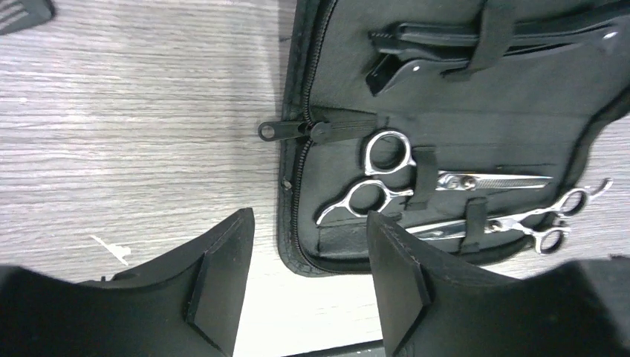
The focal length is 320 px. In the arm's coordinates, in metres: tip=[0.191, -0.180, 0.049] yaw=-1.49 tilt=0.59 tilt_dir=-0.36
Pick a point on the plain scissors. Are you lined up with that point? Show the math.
Plain scissors: pixel (449, 230)
Going straight down, the gripper lands at: (294, 196)
Error right in the image ≈ 0.106 m
Error up in the image ≈ -0.038 m
Image right, in the arm's axes = (cos(yaw), sin(yaw)) = (cos(-1.49), sin(-1.49)) = (0.081, -0.997)
Image up, in the arm's axes = (-sin(yaw), cos(yaw)) = (0.997, 0.081)
Move = error right × image right + error up × image up = 0.106 × (0.081, -0.997) + (-0.038) × (0.997, 0.081) = (-0.029, -0.109) m
Target = tip + move = (0.191, -0.180) + (-0.029, -0.109) = (0.162, -0.289) m
Distance to move = √((-0.029)² + (-0.109)²) = 0.113 m
Lined up (within 0.02 m)? 0.113 ≥ 0.02, so no
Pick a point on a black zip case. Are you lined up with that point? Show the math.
Black zip case: pixel (492, 77)
Going straight down, the gripper lands at: (294, 196)
Error right in the image ≈ 0.112 m
Error up in the image ≈ 0.061 m
Image right, in the arm's axes = (cos(yaw), sin(yaw)) = (cos(-1.49), sin(-1.49)) = (0.081, -0.997)
Image up, in the arm's axes = (-sin(yaw), cos(yaw)) = (0.997, 0.081)
Move = error right × image right + error up × image up = 0.112 × (0.081, -0.997) + 0.061 × (0.997, 0.081) = (0.070, -0.107) m
Target = tip + move = (0.191, -0.180) + (0.070, -0.107) = (0.261, -0.287) m
Distance to move = √(0.070² + (-0.107)²) = 0.128 m
Lined up (within 0.02 m)? 0.128 ≥ 0.02, so no
